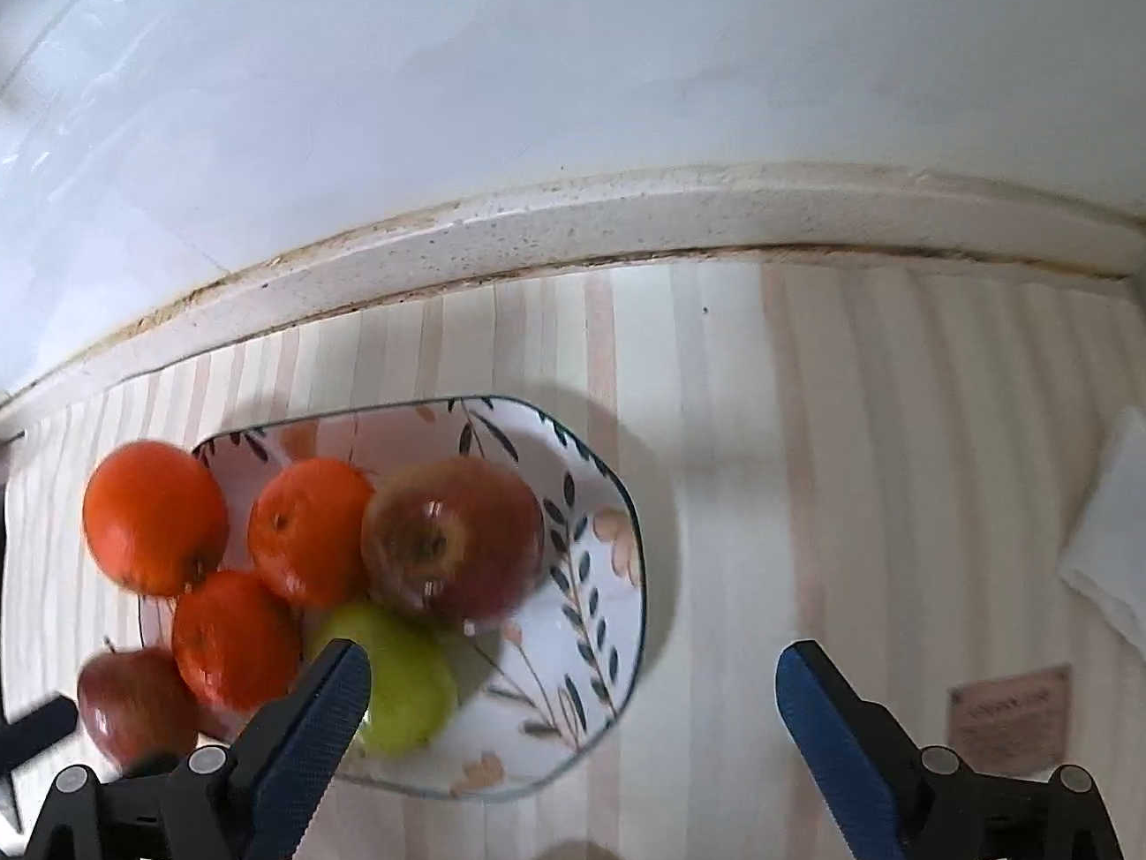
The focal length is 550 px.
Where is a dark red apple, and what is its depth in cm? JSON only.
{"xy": [452, 541], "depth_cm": 16.5}
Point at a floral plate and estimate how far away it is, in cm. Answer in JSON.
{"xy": [602, 603], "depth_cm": 19.6}
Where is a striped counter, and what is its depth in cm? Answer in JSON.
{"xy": [840, 444], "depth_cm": 20.8}
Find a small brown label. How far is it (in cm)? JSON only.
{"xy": [1013, 722], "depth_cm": 16.4}
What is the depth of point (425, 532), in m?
0.17
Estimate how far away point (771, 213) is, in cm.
21.2
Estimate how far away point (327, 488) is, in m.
0.20
